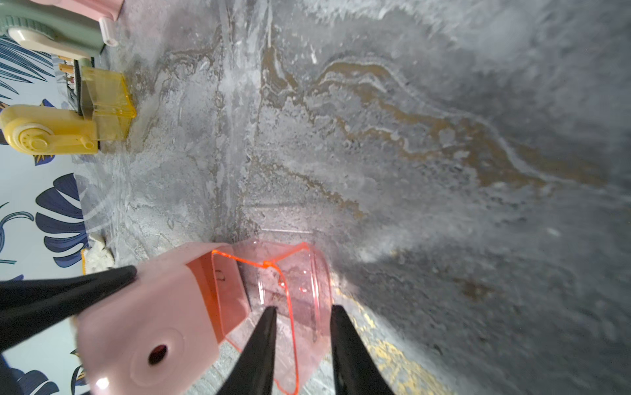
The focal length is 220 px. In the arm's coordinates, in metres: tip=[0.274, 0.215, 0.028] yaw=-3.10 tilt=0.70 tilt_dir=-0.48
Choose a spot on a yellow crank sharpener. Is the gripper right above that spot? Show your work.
Yellow crank sharpener: at (48, 133)
Spot straight below the gripper: (332, 295)
Offset right in the image ≈ -0.378 m
Offset up in the image ≈ 0.093 m
Image right, in the arm's axes = (cos(yaw), sin(yaw)) = (cos(-3.10), sin(-3.10)) = (-0.999, -0.042)
Image up, in the arm's axes = (-sin(yaw), cos(yaw)) = (0.042, -0.999)
Move = offset right × image right + offset up × image up = -0.378 × (-0.999, -0.042) + 0.093 × (0.042, -0.999) = (0.382, -0.077) m
New position = tip + move = (0.274, 0.215) + (0.382, -0.077) = (0.656, 0.138) m
Distance to move = √(0.382² + (-0.077)²) = 0.390 m
Lined up (within 0.02 m)? 0.390 ≥ 0.02, so no
